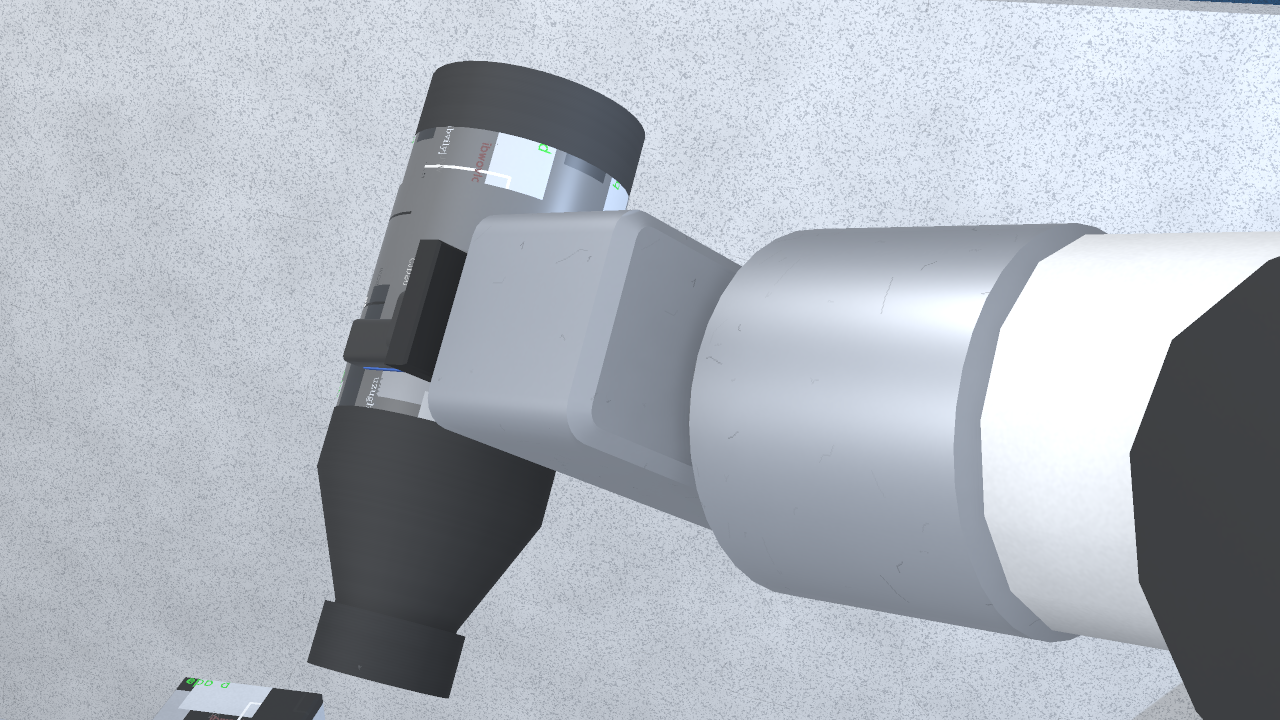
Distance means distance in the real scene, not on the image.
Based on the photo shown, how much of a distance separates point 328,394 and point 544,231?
72.9cm

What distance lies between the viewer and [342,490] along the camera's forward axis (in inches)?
13.01

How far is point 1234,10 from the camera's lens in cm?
73.6

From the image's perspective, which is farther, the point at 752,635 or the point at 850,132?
the point at 752,635

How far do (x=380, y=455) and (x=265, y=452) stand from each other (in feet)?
2.319

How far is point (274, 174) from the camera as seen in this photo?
92.4cm

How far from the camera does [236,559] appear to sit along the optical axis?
105.3 cm

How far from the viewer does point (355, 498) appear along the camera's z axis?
12.93 inches

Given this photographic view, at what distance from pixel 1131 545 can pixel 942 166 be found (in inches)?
23.92

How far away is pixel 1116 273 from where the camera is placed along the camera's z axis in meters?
0.223

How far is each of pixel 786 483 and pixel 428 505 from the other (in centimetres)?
9.9

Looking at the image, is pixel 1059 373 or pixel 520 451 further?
pixel 520 451

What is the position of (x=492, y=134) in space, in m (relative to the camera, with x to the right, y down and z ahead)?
(-0.030, -0.046, 0.338)

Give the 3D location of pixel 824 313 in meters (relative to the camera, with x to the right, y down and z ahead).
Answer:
(0.028, -0.007, 0.248)

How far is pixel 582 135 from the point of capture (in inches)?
13.46

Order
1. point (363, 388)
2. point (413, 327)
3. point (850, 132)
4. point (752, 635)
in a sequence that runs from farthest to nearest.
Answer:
point (752, 635)
point (850, 132)
point (363, 388)
point (413, 327)

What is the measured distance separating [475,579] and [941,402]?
0.136m

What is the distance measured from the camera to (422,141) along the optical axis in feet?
1.141

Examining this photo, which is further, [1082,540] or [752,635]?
[752,635]

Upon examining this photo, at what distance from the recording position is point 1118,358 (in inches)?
8.41

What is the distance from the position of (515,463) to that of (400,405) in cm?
2.6

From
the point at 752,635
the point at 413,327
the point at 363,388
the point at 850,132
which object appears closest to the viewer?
the point at 413,327

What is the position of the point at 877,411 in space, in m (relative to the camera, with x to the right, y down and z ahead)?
(0.034, 0.007, 0.235)
